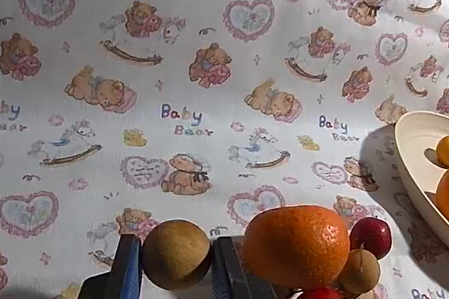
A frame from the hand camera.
which direction does the loose orange at (295,246) need to be dragged to reach the brown round fruit at (177,253), right or left?
Answer:
left
if the fingers only open to 10 millimetres, is the brown round fruit at (177,253) too wide for them? Write 1 for yes and 0 for no.
Answer:
1
